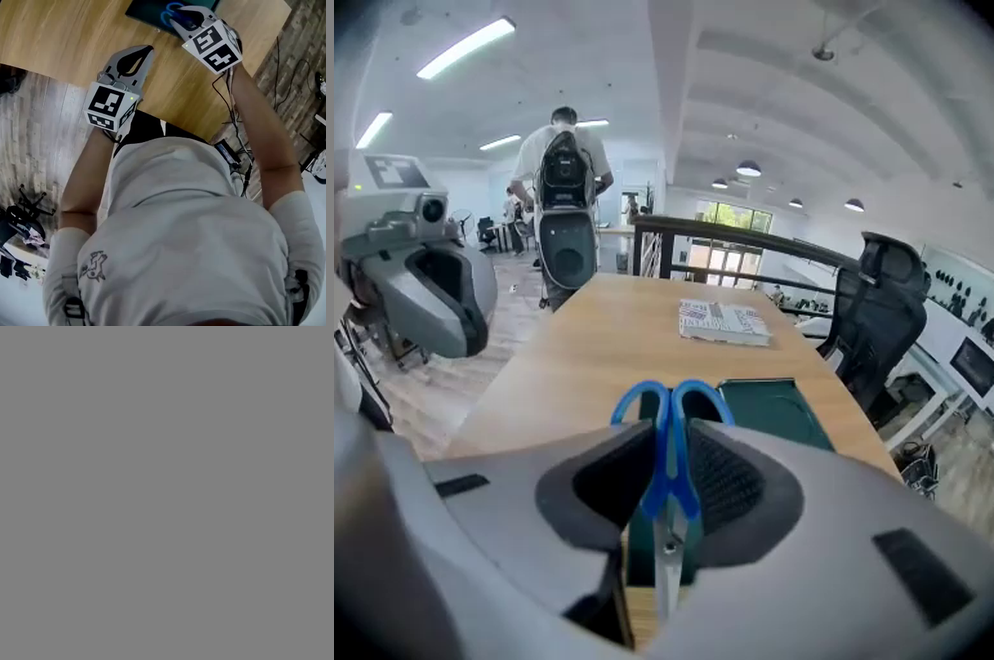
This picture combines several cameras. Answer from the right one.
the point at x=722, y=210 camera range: 5.483 m
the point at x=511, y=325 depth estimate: 1.799 m
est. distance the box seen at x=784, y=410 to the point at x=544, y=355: 0.467 m
